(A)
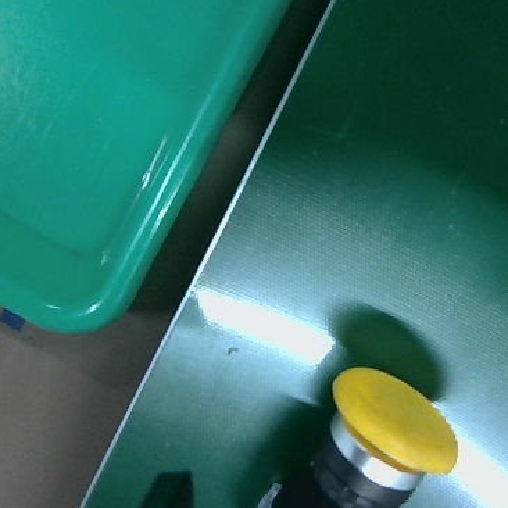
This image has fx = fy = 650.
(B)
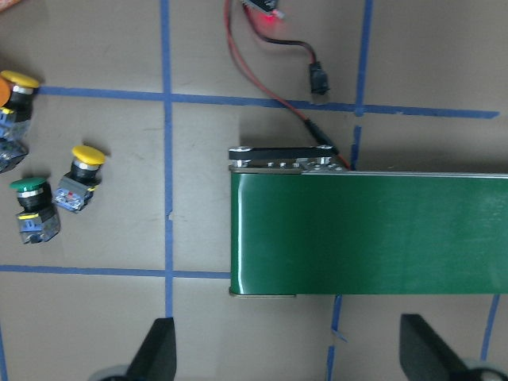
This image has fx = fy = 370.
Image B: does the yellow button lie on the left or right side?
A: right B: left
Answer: B
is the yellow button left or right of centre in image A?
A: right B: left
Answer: A
